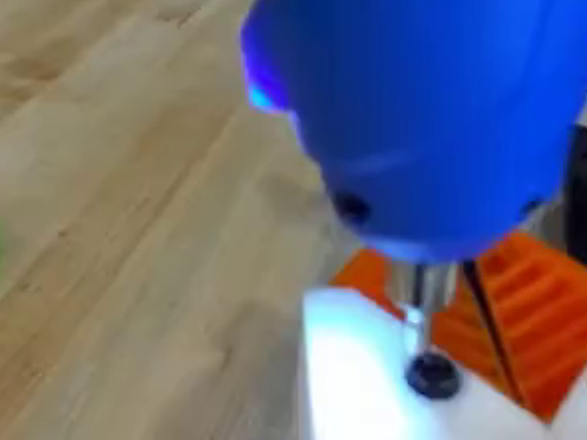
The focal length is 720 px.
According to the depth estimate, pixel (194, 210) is 44 cm from the camera.
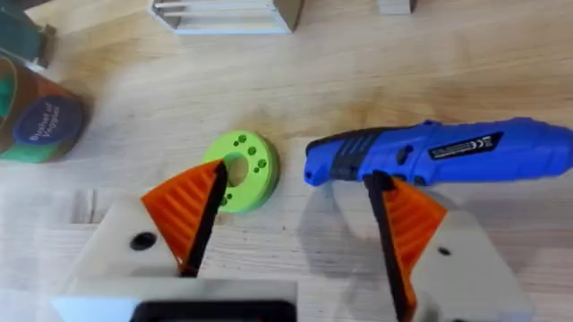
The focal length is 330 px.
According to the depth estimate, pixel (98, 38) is 52 cm from the camera.
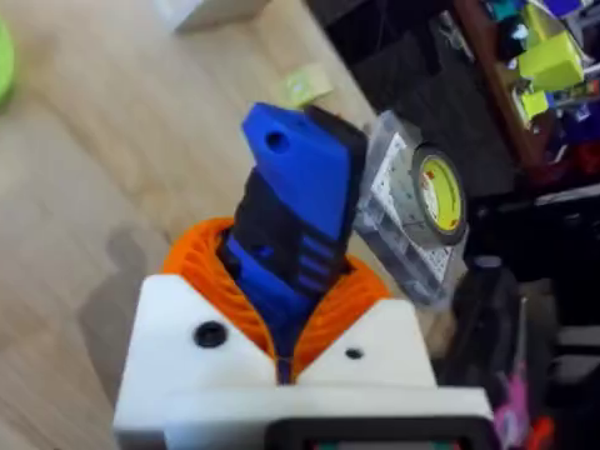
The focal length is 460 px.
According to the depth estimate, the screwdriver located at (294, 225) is 15 cm from the camera.
